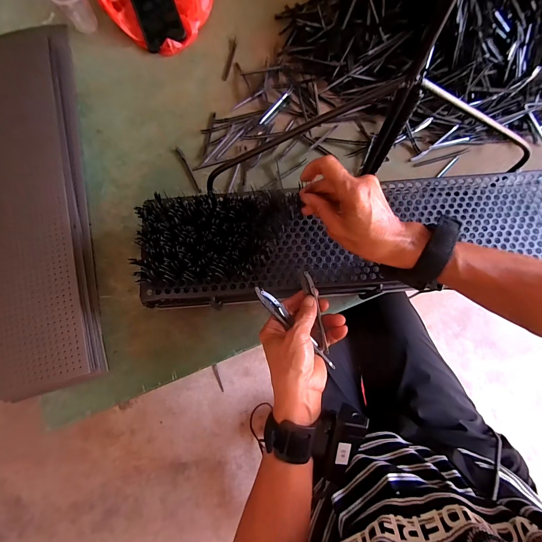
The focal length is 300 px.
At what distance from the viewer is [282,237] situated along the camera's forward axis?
39.2 cm

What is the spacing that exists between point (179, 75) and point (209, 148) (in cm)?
16.9

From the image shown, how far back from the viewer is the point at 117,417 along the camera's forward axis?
94.5 centimetres

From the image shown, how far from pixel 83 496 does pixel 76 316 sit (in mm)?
851

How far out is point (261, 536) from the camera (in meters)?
0.26

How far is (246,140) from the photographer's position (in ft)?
1.71

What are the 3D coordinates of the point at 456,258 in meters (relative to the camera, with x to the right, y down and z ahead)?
(0.171, -0.011, 0.273)

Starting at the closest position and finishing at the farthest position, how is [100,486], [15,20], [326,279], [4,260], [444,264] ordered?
[444,264] < [326,279] < [4,260] < [15,20] < [100,486]

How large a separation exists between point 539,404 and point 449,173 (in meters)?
0.87

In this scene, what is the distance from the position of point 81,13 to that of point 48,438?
1.12 meters

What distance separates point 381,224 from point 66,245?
1.454 ft

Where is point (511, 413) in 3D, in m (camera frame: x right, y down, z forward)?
(0.755, 0.446, 0.932)

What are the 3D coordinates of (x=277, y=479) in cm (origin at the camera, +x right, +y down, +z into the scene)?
(0.6, 19.3, 27.4)

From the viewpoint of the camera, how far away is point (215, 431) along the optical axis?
93.5 cm

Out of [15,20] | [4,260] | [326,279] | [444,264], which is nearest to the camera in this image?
[444,264]

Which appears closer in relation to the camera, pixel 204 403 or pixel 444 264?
pixel 444 264

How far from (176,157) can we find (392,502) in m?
0.56

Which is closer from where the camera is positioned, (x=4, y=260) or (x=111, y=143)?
(x=4, y=260)

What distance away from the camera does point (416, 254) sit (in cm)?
28.5

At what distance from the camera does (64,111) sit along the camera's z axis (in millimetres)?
538

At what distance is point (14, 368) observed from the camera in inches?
16.00

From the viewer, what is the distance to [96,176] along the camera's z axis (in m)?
0.52

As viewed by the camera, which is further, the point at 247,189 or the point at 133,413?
the point at 133,413
